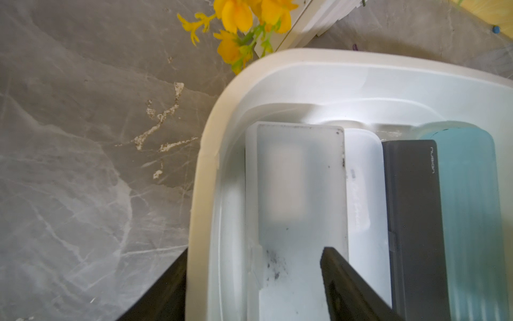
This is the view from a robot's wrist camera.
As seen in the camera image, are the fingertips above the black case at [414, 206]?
No.
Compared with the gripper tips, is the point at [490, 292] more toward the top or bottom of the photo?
The point at [490, 292] is nearer the bottom of the photo than the gripper tips.
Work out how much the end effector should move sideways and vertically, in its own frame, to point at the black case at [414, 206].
Aligning the claw with the black case at [414, 206] in the end effector's frame takes 169 mm right and 46 mm down.
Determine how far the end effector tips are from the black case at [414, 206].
From the fingertips, the distance to the black case comes to 196 mm.
